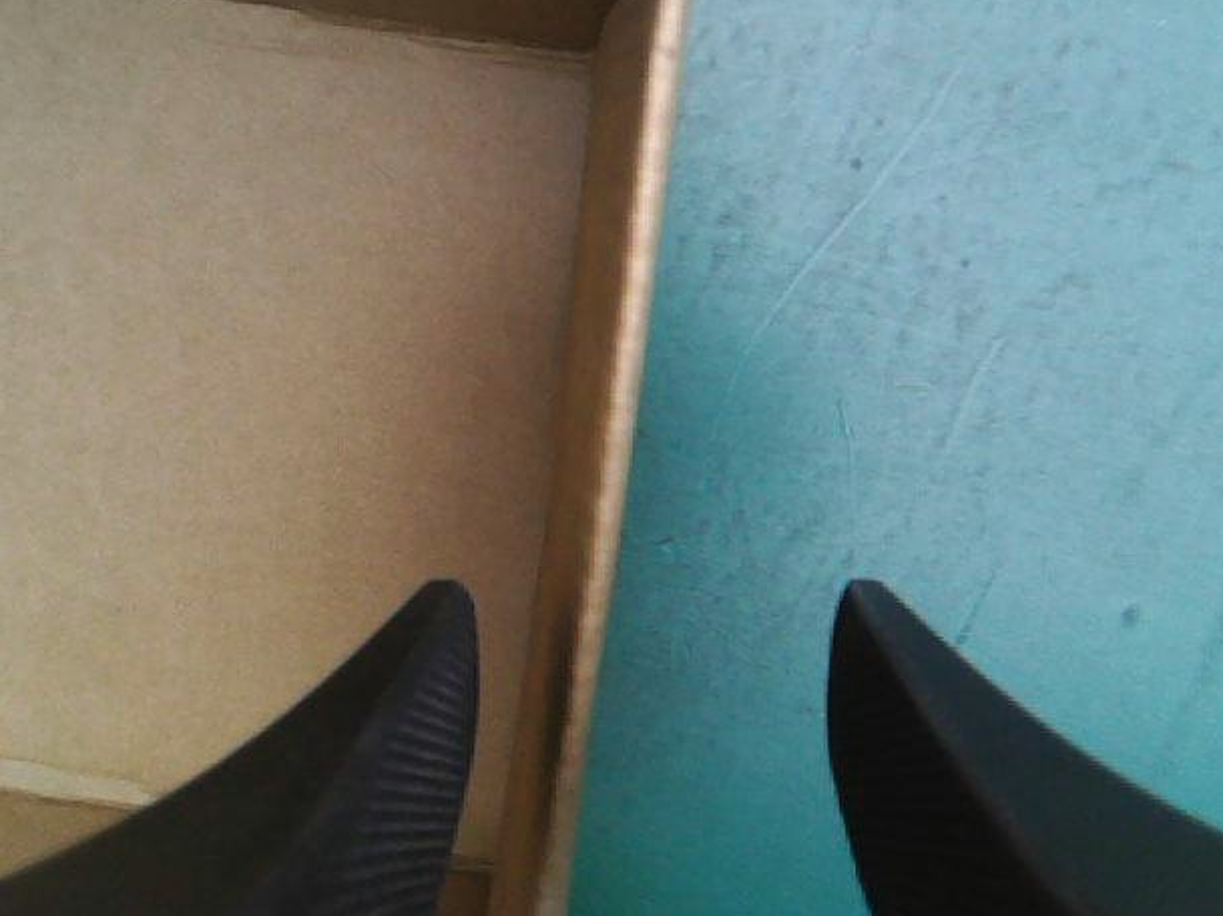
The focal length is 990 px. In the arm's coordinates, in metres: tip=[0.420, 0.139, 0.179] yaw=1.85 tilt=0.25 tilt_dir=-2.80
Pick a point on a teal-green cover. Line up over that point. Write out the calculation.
Teal-green cover: at (960, 318)
Going straight down, the gripper lands at: (647, 489)
Offset right in the image ≈ 0.066 m
Offset up in the image ≈ 0.038 m
Image right, in the arm's axes = (cos(yaw), sin(yaw)) = (cos(1.85), sin(1.85)) = (-0.276, 0.961)
Image up, in the arm's axes = (-sin(yaw), cos(yaw)) = (-0.961, -0.276)
Move = offset right × image right + offset up × image up = 0.066 × (-0.276, 0.961) + 0.038 × (-0.961, -0.276) = (-0.055, 0.053) m
Goal = tip + move = (0.420, 0.139) + (-0.055, 0.053) = (0.365, 0.192) m
Length of the move = √((-0.055)² + 0.053²) = 0.076 m
Lined up already (within 0.02 m)? 0.076 ≥ 0.02, so no
